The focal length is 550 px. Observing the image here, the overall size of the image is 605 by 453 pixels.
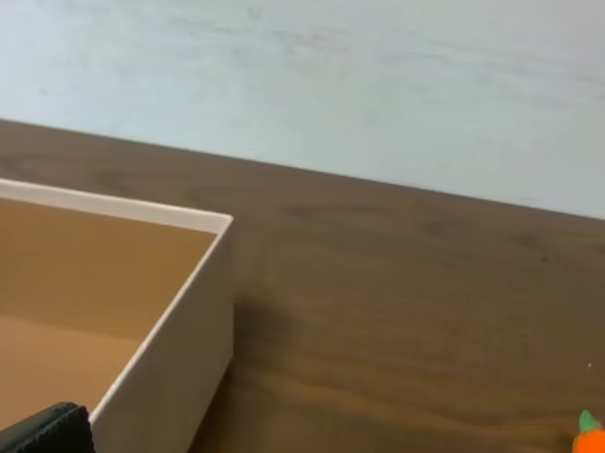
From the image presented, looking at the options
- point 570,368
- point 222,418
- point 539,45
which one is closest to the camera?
point 222,418

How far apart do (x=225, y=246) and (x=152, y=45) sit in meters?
0.378

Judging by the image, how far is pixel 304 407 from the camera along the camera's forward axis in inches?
12.60

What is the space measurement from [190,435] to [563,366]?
25.0 centimetres

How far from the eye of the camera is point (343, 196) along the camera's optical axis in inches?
22.71

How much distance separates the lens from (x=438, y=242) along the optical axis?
1.661 feet

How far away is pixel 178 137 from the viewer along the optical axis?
0.642m

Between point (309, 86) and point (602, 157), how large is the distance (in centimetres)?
31.0

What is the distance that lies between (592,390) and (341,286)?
192mm

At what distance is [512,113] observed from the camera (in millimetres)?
549

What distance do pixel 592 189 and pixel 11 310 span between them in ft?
1.771

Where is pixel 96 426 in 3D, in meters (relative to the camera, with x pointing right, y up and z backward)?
(-0.063, -0.062, -0.173)

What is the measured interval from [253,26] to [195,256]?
332mm

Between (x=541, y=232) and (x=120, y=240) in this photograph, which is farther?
(x=541, y=232)

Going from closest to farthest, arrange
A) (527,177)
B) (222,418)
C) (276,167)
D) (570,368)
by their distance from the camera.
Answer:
(222,418)
(570,368)
(527,177)
(276,167)

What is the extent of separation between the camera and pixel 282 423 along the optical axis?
1.014 feet

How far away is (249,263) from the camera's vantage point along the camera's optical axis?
0.453m

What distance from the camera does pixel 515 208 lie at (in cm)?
58.4

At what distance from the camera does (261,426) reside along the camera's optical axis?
30.7 cm

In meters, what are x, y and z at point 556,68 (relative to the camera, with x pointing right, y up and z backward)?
(0.246, 0.152, -0.521)

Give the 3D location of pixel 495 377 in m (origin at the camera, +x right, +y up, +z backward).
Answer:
(0.127, -0.100, -0.351)

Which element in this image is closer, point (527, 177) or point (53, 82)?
point (527, 177)

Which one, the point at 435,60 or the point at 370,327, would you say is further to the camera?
the point at 435,60
